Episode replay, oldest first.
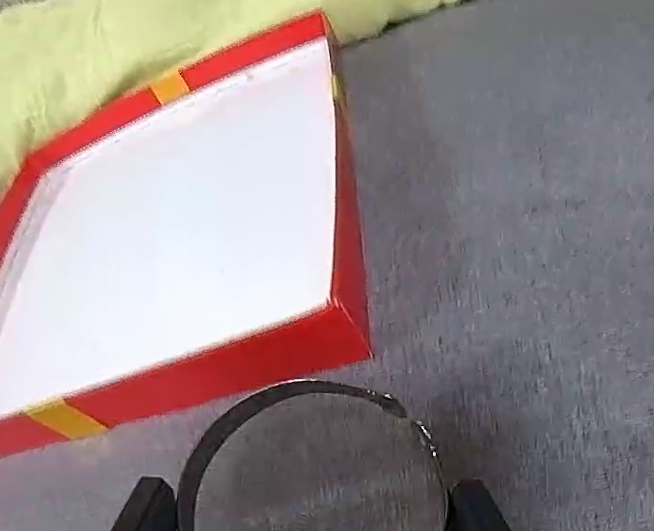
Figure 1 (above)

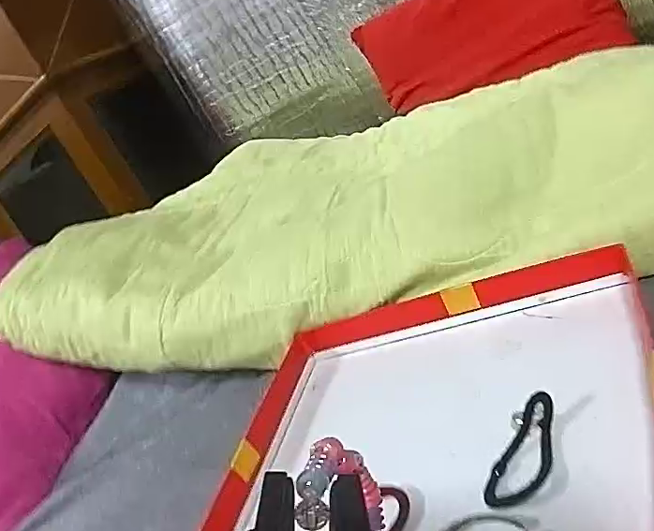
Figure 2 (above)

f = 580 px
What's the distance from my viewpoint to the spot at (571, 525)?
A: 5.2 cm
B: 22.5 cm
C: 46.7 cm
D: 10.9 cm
B
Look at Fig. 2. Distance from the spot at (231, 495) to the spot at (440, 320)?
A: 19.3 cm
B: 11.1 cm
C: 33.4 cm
A
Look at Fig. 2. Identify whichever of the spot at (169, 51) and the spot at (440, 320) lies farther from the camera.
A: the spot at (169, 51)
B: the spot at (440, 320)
A
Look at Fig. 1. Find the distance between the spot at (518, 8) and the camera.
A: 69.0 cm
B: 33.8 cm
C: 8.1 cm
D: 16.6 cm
B
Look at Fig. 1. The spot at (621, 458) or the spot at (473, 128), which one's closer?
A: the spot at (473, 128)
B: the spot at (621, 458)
B
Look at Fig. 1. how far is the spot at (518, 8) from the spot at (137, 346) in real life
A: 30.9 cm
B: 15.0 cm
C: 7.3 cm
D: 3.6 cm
A
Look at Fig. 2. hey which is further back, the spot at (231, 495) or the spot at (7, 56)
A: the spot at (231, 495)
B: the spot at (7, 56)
B
